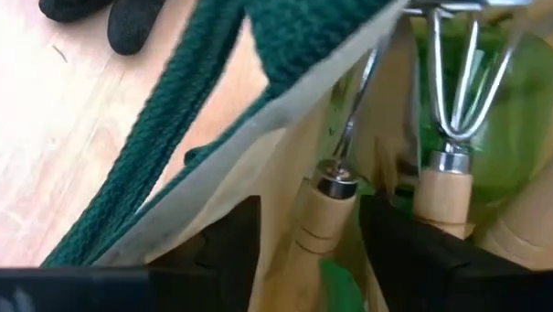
> Could you tell me how far apart the surface at (179, 249) and the surface at (431, 59) really are?
(a) 3.8 cm
(b) 1.7 cm
(c) 8.2 cm
c
> How far into the scene is the surface at (385, 271), counting from the camera?
(a) 8.5 cm
(b) 16.1 cm
a
> What's the spatial distance between the surface at (119, 12) and the surface at (226, 95)?
(a) 7.8 cm
(b) 28.4 cm
(c) 14.9 cm
(d) 54.4 cm
a
> Distance between the surface at (27, 275) and the surface at (385, 271) please
(a) 8.1 cm
(b) 4.0 cm
(c) 16.5 cm
a
> In terms of distance to the camera, which is greater: the surface at (226, 95) or the surface at (514, 166)?
(a) the surface at (226, 95)
(b) the surface at (514, 166)
a
> Distance of the surface at (179, 249) from the lens?
(a) 10.6 cm
(b) 4.1 cm
(c) 6.6 cm
(d) 17.0 cm
c
> What's farther from the viewpoint: the surface at (431, 59) or the surface at (27, 275)?
(a) the surface at (431, 59)
(b) the surface at (27, 275)
a
